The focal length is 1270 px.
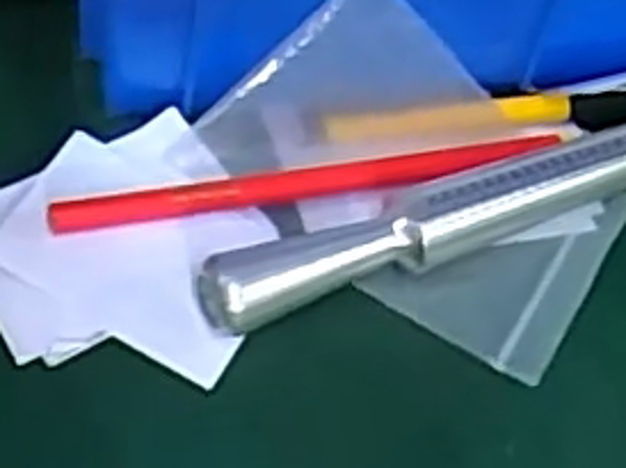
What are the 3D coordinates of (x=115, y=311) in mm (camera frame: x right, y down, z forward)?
(-54, 21, 346)

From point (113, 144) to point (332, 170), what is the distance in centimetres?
6.6

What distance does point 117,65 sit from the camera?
39.2cm

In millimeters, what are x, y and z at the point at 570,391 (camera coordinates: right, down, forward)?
(69, 42, 354)

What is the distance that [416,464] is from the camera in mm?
329

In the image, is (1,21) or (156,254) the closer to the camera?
(156,254)

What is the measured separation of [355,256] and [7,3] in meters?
0.148

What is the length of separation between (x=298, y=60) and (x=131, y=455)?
11.9cm

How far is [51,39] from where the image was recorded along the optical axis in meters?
0.399

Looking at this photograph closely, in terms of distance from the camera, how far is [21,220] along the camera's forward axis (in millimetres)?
355

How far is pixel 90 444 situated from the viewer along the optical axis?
0.326m

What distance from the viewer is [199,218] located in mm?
365

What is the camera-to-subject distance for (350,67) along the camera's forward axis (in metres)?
0.370

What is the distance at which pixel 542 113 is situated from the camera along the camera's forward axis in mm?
404

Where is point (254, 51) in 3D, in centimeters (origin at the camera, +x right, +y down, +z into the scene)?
(-1.7, -5.3, 36.3)

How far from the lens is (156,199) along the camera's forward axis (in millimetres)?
360

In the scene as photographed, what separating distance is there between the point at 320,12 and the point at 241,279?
79 millimetres

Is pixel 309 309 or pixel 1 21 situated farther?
pixel 1 21

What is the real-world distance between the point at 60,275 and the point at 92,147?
0.044 meters

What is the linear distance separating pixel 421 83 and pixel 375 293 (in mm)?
67
